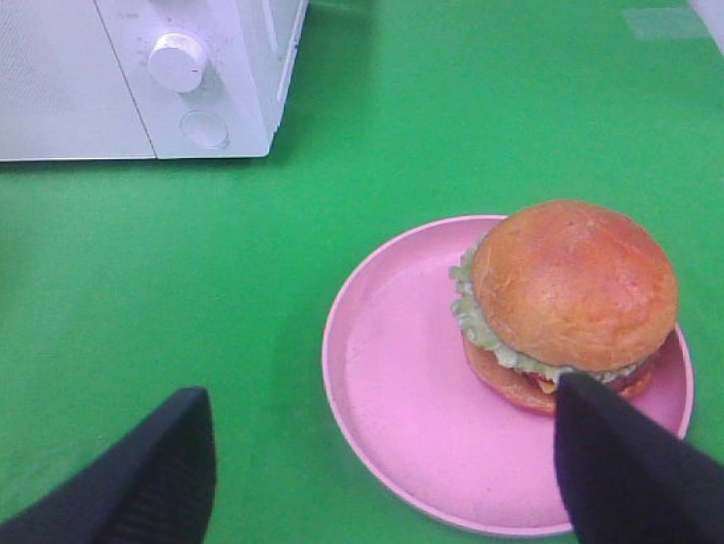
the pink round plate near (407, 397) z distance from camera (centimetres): 40.1
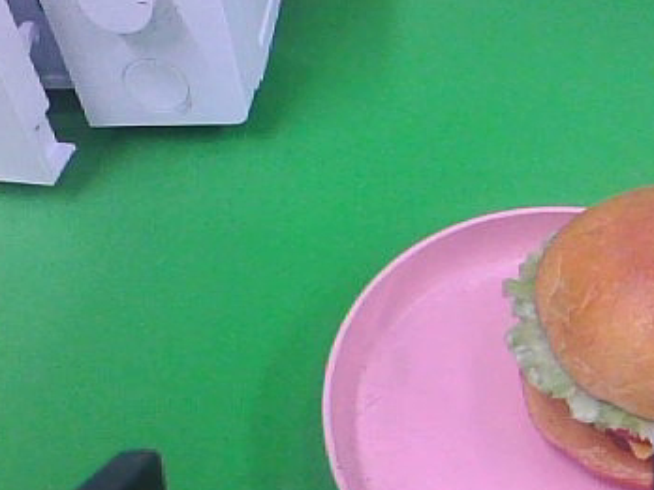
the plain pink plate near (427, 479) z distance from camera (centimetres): 39.1
